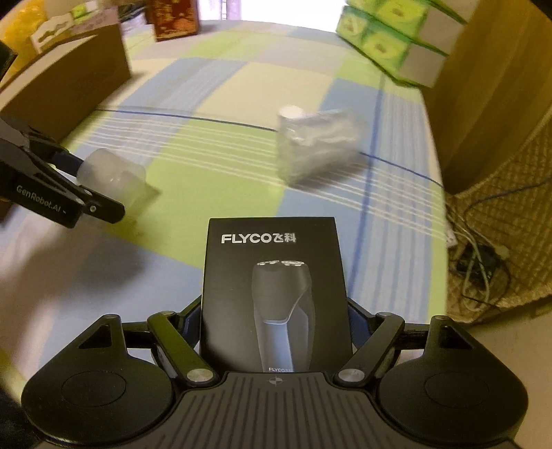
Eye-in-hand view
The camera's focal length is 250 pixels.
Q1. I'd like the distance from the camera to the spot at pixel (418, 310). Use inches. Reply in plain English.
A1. The distance from the camera to the spot at pixel (418, 310) is 7.3 inches.

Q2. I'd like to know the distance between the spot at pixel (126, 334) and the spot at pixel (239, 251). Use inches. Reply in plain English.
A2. From the spot at pixel (126, 334) to the spot at pixel (239, 251) it is 2.8 inches.

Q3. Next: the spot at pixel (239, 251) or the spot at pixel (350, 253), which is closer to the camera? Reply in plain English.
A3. Of the spot at pixel (350, 253) and the spot at pixel (239, 251), the one nearer the lens is the spot at pixel (239, 251).

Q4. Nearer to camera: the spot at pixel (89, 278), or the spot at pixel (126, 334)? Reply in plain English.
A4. Looking at the spot at pixel (89, 278) and the spot at pixel (126, 334), the camera sits closer to the spot at pixel (126, 334).

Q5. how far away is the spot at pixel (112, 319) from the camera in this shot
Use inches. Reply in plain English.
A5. The depth of the spot at pixel (112, 319) is 3.0 inches.

